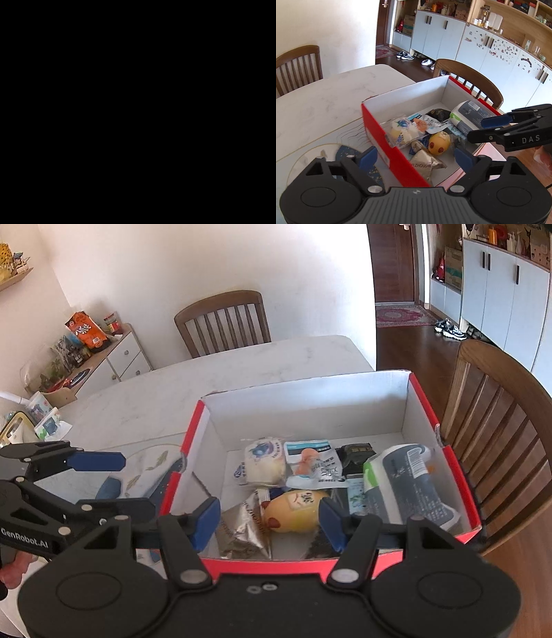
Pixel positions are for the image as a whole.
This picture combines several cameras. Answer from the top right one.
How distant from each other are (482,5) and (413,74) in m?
1.564

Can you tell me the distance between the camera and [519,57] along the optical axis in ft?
3.996

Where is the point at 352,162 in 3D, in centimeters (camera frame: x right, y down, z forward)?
(-4.2, 3.4, 8.3)

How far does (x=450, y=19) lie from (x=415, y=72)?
103.7 centimetres

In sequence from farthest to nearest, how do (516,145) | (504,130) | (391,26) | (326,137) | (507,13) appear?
(391,26) → (507,13) → (326,137) → (504,130) → (516,145)

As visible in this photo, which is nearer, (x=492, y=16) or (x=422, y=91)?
(x=422, y=91)

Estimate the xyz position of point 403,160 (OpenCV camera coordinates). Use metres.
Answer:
(-0.016, 0.072, 0.201)

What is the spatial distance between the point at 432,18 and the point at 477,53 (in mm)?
933

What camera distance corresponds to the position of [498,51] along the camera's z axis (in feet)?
4.584

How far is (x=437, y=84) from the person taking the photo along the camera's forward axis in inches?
15.89

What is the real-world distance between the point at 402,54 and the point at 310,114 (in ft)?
7.917

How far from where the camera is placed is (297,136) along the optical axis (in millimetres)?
287

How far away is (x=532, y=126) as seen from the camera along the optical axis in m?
0.112

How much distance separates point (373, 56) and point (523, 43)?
1.845 meters

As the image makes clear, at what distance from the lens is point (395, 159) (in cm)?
22.7

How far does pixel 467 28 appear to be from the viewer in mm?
1561

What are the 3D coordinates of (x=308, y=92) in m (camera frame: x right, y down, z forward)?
(-0.398, -0.076, 0.417)

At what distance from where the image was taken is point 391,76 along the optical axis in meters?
0.562

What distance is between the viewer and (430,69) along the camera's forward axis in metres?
2.354

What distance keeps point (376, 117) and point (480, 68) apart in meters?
1.803

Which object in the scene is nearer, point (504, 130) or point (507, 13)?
point (504, 130)

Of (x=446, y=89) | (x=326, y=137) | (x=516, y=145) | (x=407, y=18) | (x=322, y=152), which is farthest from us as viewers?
(x=407, y=18)

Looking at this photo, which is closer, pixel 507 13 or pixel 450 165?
pixel 450 165
